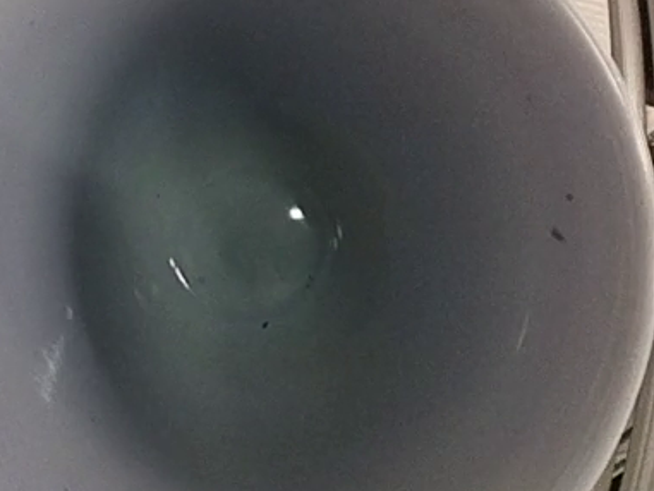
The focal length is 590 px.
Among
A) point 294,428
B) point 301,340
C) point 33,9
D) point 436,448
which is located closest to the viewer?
point 33,9

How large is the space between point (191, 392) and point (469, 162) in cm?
6.3

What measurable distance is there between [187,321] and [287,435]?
0.123 feet

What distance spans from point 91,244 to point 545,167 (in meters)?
0.07

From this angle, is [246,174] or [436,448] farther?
[246,174]

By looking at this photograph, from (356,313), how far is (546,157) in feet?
0.18

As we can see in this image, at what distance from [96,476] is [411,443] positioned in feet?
0.14

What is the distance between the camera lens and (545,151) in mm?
69

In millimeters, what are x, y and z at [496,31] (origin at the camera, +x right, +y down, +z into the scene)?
(21, -26, 66)

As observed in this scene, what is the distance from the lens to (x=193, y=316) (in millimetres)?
121

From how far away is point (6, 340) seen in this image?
70 mm

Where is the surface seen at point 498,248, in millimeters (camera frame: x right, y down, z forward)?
(24, 0, 81)

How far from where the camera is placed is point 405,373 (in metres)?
0.09

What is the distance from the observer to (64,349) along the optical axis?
0.08 m

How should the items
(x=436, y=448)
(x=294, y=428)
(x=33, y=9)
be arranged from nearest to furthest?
1. (x=33, y=9)
2. (x=436, y=448)
3. (x=294, y=428)

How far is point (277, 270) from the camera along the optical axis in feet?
0.41

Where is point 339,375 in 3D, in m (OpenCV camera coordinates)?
(0.002, 0.023, 0.104)

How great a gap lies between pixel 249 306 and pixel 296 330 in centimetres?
1.2

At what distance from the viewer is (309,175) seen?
0.400 feet

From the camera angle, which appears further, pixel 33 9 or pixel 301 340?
pixel 301 340

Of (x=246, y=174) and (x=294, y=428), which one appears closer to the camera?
(x=294, y=428)

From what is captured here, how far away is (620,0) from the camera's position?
183 millimetres

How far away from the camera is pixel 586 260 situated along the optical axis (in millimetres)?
66
